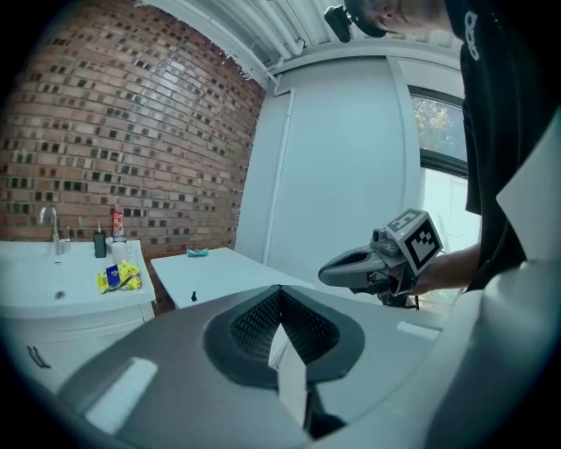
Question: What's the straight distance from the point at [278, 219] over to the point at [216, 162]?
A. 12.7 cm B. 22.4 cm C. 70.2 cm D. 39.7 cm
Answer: C. 70.2 cm

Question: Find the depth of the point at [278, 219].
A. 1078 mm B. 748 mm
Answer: A. 1078 mm

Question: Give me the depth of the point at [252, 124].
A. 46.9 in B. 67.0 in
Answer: A. 46.9 in

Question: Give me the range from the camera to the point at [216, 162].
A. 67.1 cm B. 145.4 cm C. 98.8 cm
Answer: C. 98.8 cm

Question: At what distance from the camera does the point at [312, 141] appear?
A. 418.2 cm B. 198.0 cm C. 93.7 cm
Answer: C. 93.7 cm

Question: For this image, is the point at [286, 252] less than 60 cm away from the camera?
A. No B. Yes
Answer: A. No

